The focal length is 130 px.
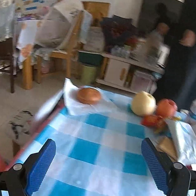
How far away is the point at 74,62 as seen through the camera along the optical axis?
1.582 m

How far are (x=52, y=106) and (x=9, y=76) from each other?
161.8cm

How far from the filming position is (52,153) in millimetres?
101

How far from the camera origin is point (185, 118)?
43.1 centimetres

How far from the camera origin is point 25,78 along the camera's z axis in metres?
1.199

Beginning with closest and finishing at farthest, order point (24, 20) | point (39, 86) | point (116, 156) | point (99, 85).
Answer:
point (116, 156), point (24, 20), point (39, 86), point (99, 85)

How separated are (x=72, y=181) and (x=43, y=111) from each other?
200 mm

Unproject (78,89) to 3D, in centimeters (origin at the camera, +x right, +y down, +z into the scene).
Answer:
(-6.5, -2.8, 42.0)

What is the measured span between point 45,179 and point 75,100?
24.9 centimetres

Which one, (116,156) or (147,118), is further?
(147,118)

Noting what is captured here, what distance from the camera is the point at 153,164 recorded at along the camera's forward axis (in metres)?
0.079

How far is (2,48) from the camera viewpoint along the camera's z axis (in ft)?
3.063

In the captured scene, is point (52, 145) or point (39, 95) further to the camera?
point (39, 95)

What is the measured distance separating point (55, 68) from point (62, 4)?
1046 millimetres

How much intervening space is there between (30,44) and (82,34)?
1.738 ft

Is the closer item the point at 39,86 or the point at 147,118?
the point at 147,118

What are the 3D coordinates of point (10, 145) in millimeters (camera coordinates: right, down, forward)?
(-583, 304, 660)

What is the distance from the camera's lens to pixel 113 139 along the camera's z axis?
11.17 inches

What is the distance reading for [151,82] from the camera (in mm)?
1327

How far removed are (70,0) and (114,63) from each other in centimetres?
84.8

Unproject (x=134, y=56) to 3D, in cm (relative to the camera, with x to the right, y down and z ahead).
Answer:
(40.8, -47.2, 135.1)

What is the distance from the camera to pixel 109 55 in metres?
1.360

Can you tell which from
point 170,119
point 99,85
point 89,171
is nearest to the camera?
point 89,171
